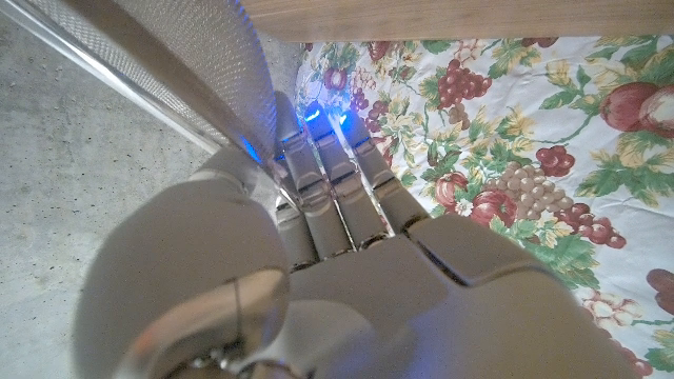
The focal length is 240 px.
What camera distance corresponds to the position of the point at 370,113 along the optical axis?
591 mm

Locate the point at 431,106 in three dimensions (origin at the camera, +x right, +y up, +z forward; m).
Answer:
(0.203, 0.165, 0.481)

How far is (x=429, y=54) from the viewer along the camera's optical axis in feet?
1.568

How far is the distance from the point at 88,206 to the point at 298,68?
67.2 centimetres

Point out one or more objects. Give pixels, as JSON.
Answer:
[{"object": "mesh", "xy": [158, 42]}]

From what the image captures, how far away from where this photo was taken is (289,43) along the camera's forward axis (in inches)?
29.86

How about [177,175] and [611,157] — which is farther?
[177,175]

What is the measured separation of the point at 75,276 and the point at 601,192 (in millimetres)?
1095

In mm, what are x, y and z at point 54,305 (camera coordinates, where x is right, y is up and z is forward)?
(-712, -262, 608)

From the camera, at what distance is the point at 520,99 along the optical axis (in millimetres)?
380

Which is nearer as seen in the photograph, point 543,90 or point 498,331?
point 498,331

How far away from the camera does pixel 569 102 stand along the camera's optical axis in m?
0.342

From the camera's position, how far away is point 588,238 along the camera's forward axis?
333 millimetres

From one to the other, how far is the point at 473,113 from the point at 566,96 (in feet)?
0.391

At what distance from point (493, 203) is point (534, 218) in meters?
0.058

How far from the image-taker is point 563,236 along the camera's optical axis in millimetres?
350

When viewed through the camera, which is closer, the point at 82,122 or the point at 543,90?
the point at 543,90

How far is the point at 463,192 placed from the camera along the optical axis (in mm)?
446
